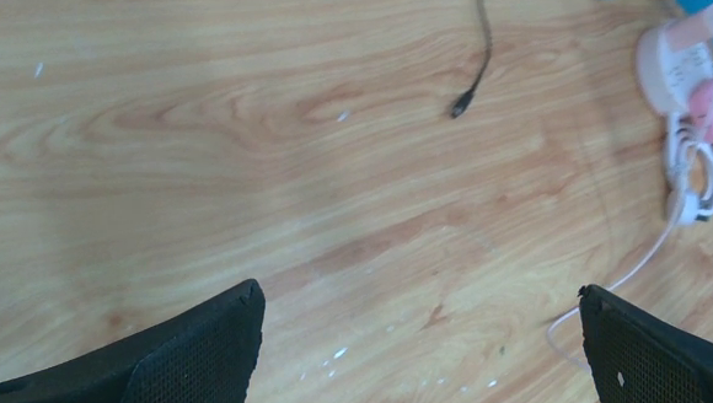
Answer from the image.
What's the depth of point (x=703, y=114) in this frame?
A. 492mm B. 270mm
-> A.
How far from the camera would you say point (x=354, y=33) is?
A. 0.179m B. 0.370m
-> B.
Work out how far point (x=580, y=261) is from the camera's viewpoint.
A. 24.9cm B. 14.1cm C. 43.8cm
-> C.
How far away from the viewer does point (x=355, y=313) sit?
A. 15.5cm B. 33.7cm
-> B.
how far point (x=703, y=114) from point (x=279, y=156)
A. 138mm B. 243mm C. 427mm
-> C.
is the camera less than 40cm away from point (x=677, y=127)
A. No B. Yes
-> A.
